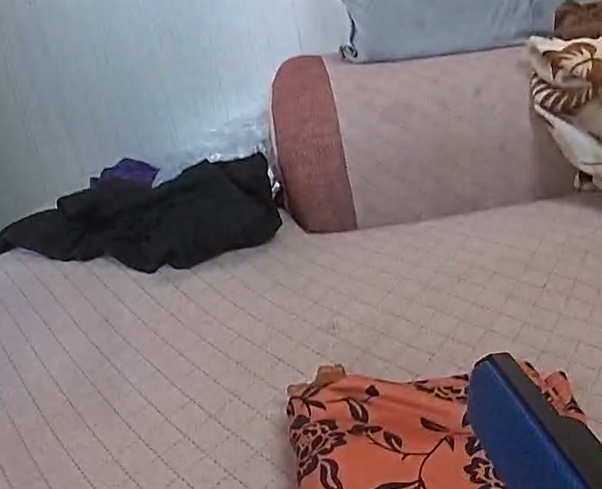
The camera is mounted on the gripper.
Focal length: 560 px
In this picture, how far from the camera is the surface at (84, 164)? Measure in cm.
~114.2 cm.

Given the surface at (215, 114) and the surface at (260, 179), return the one closer to the camera.
The surface at (260, 179).

Compute the depth of the surface at (99, 69) in camera coordinates. Measure in cm.
~104.3 cm.

Give the 3D distance separating the surface at (215, 114) and the surface at (316, 260). Measure in cm.
~47.1 cm.

In this picture, how far from the camera is the surface at (12, 404)? Measure in cm.
~56.5 cm.

Depth to the surface at (316, 260), please. Measure in cm.
~77.8 cm.

is the camera less than 40 cm away from the surface at (45, 374)
No.

